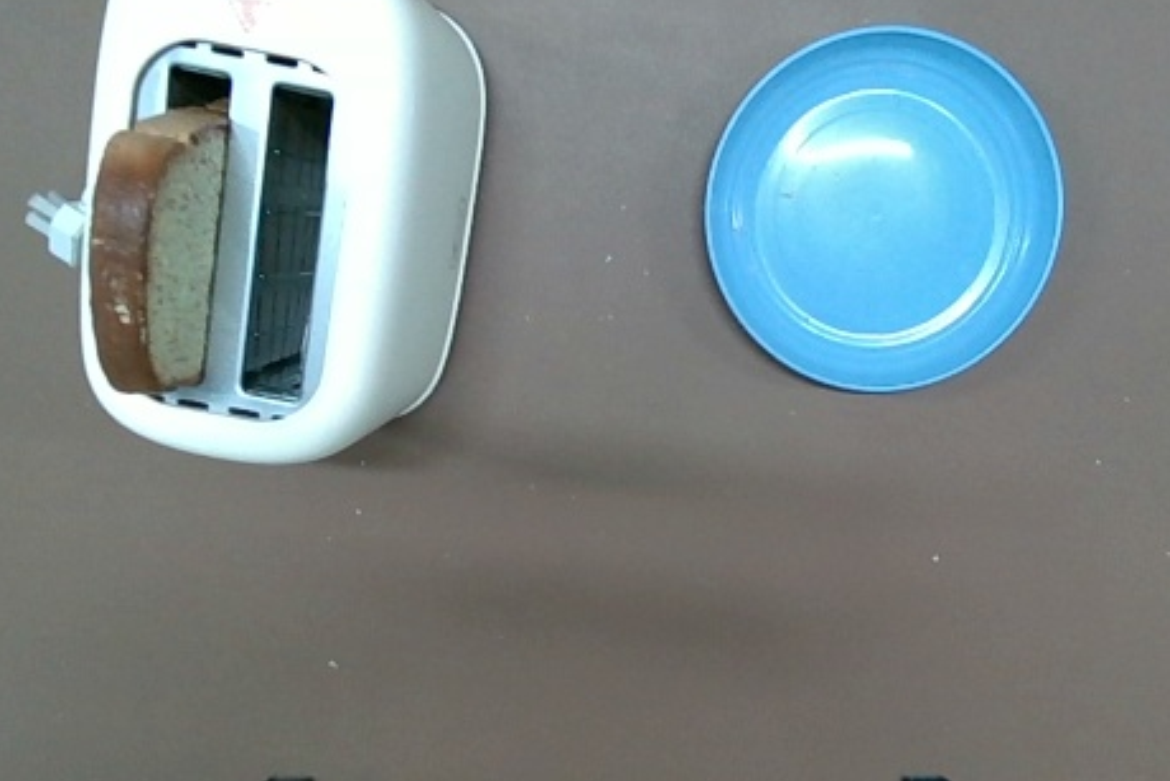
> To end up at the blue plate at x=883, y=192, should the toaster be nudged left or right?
Right
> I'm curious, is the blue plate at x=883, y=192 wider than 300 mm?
No
